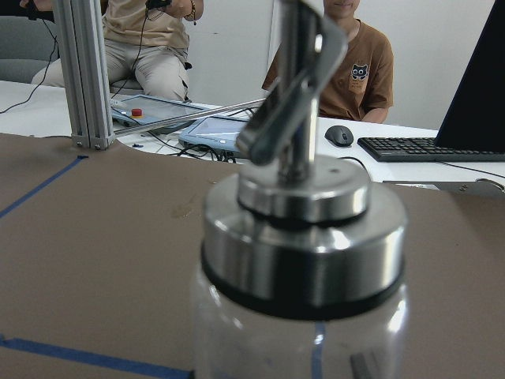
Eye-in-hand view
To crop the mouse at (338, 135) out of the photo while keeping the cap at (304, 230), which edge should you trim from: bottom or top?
Top.
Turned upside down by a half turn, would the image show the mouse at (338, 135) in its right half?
No.
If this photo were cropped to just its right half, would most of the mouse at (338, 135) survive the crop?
Yes.
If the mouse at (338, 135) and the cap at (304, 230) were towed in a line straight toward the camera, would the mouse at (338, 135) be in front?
No.
